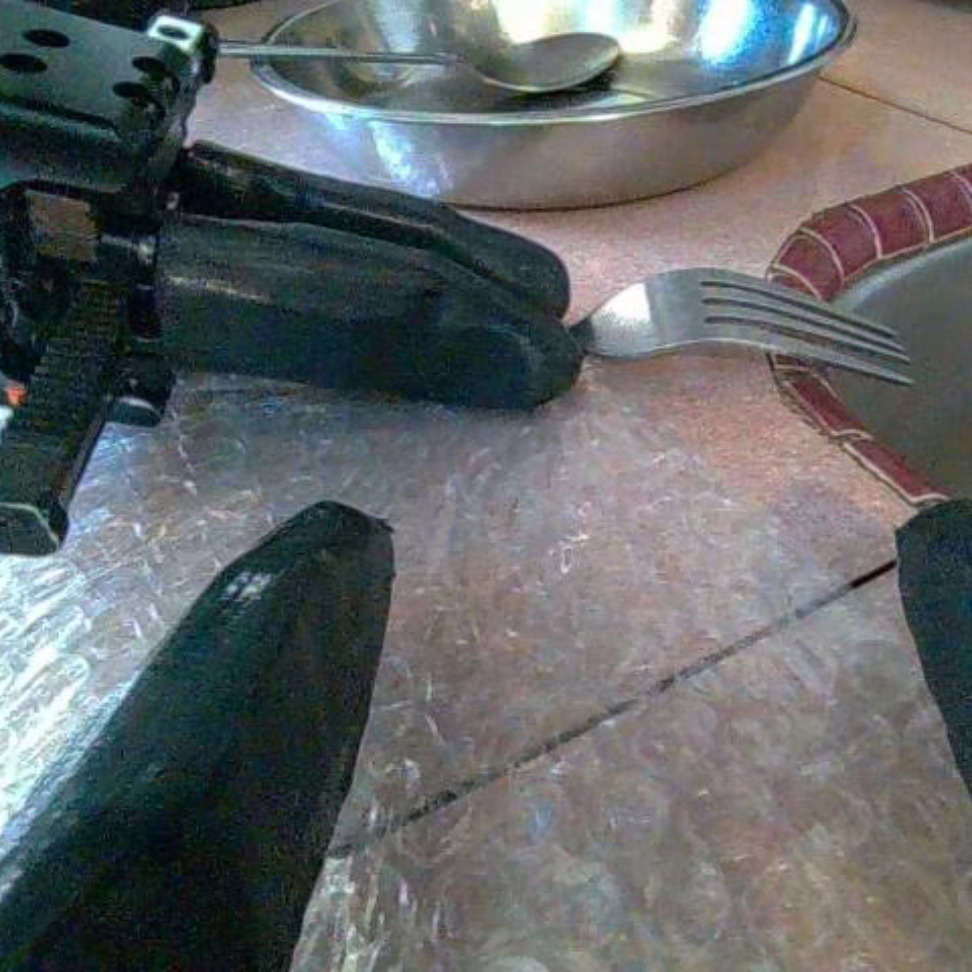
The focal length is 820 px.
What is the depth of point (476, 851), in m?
0.089
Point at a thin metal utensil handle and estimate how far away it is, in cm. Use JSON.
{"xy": [258, 51], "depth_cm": 22.1}
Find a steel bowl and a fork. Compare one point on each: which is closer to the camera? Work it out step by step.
Steel bowl: at (430, 130), depth ≈ 18.7 cm
Fork: at (681, 308), depth ≈ 16.3 cm
Comparison: 16.3 < 18.7
Closer: fork
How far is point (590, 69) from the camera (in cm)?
27.5
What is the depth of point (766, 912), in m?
0.083
